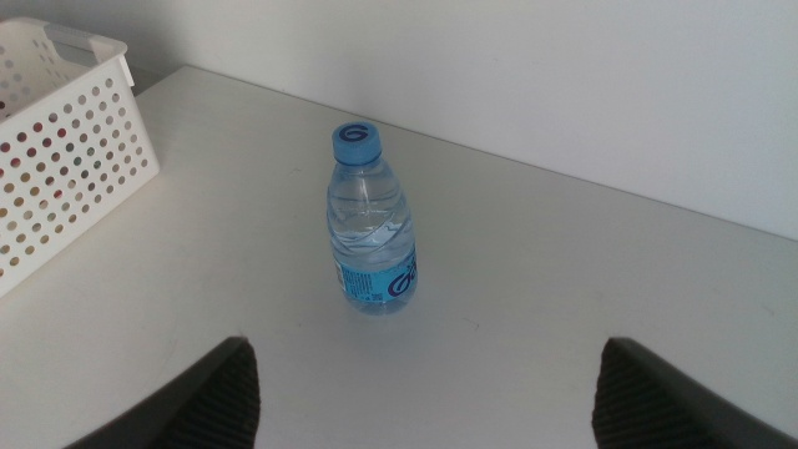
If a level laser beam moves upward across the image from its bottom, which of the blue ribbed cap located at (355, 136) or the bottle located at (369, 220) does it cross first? the bottle
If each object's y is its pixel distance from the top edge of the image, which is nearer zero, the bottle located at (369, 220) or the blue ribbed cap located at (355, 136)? the blue ribbed cap
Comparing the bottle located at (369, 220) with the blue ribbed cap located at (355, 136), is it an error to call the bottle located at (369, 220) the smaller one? yes
